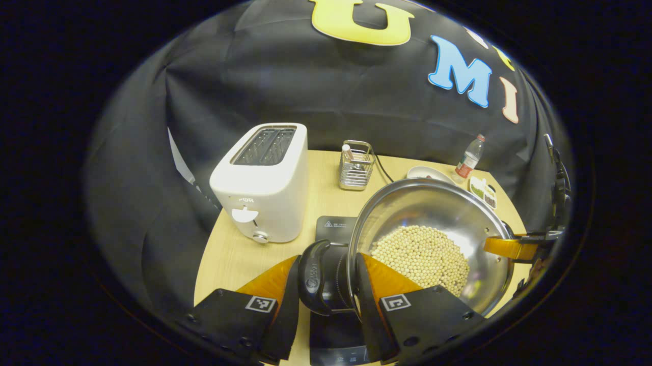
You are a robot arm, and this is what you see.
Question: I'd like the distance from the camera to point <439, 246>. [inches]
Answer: 7.9 inches.

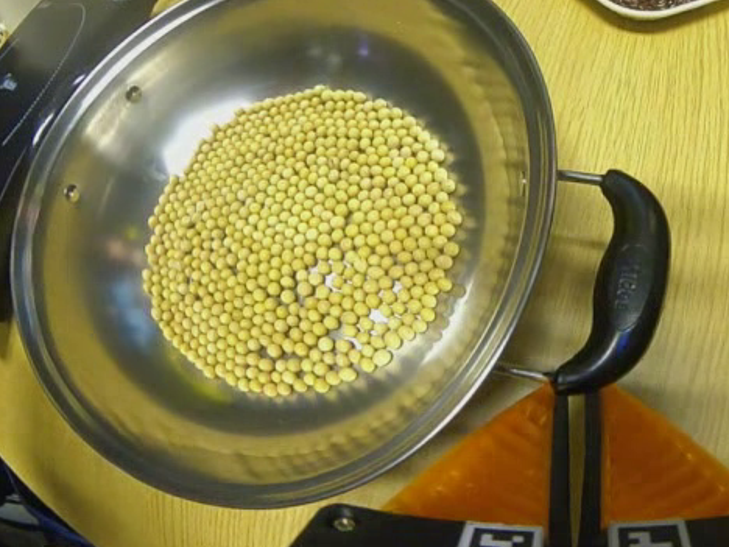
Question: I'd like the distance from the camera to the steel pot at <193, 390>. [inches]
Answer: 8.9 inches.

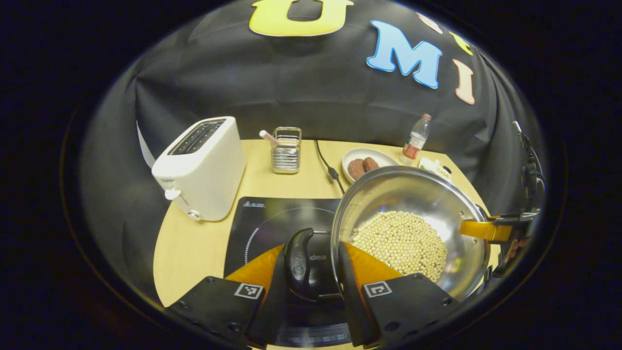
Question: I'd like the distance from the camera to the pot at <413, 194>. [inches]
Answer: 9.3 inches.

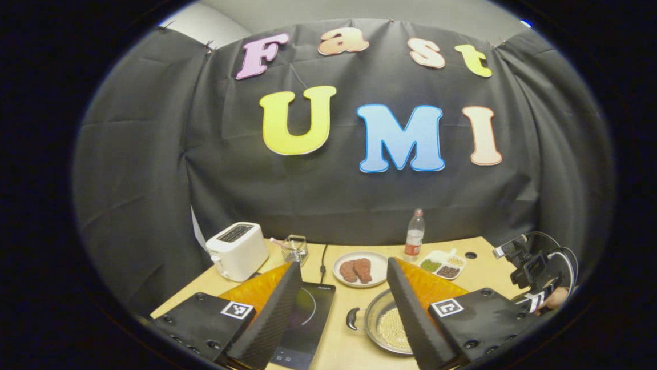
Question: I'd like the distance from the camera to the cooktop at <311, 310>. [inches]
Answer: 14.4 inches.

